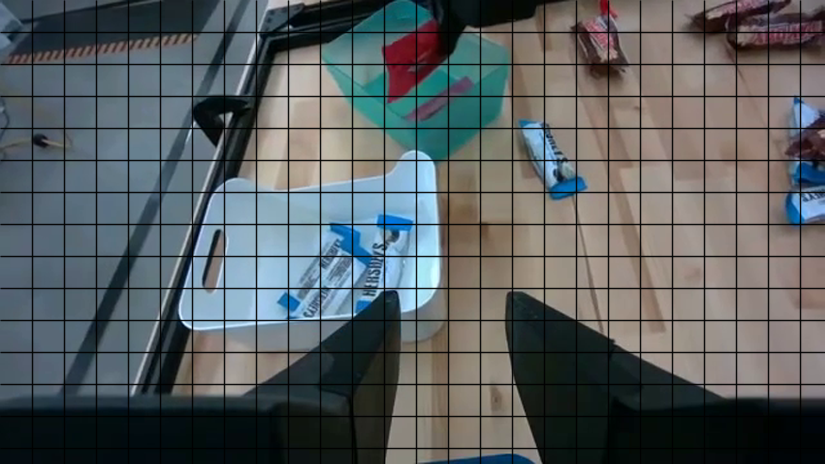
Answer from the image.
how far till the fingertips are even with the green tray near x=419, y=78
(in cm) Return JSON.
{"value_cm": 36.3}
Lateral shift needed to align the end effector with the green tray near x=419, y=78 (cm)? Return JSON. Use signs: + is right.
{"right_cm": -0.8}
